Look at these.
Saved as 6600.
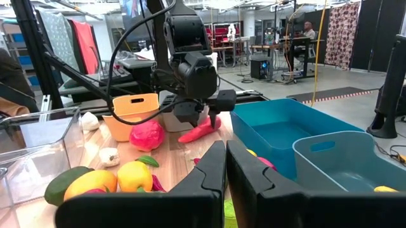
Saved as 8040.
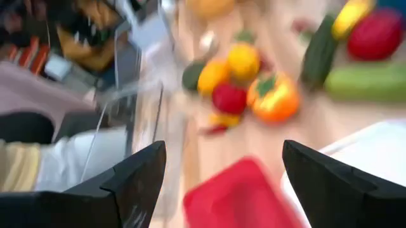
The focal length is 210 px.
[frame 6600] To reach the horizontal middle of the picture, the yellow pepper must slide right.
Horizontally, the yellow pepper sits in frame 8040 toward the right.
